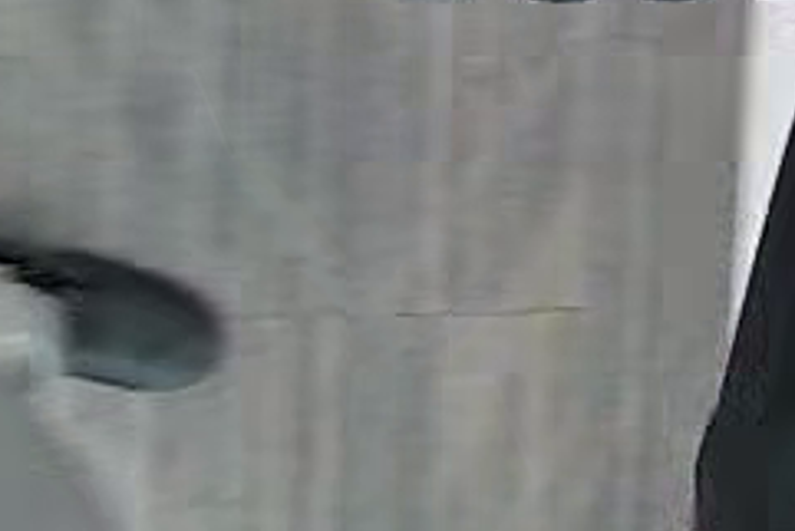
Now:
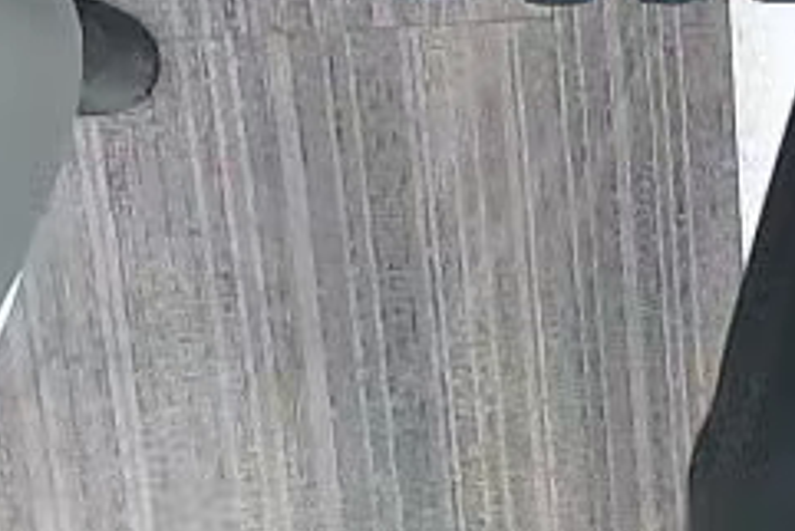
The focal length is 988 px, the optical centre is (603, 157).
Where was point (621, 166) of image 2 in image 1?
[626, 449]
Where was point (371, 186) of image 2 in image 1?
[397, 464]
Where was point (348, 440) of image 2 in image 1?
out of view
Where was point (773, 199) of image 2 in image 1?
on the gripper
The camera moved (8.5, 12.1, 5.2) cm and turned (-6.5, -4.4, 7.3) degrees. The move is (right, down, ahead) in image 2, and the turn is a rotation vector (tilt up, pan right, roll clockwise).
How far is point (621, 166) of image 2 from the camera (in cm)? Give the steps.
In image 1: (626, 449)
Lens distortion: small
Without the rotation = (626, 449) rotated by (6.5, 4.4, -7.3) degrees = (730, 322)
Disparity in y = 322 - 166 = 156 px
Pixels from centre = 322 - 157 = 165 px
Depth = (focal length * move down - pixels from centre * move ahead) / disparity = (988 * 12.1 - 165 * 5.2) / 156 = (11954.8 - 858) / 156 = 11096.8 / 156 = 71.1 cm
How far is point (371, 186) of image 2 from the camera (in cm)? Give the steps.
In image 1: (397, 464)
Lens distortion: small
Without the rotation = (397, 464) rotated by (6.5, 4.4, -7.3) degrees = (512, 360)
Disparity in y = 360 - 186 = 174 px
Pixels from centre = 360 - 157 = 203 px
Depth = (focal length * move down - pixels from centre * move ahead) / disparity = (988 * 12.1 - 203 * 5.2) / 174 = (11954.8 - 1055.6) / 174 = 10899.2 / 174 = 62.6 cm
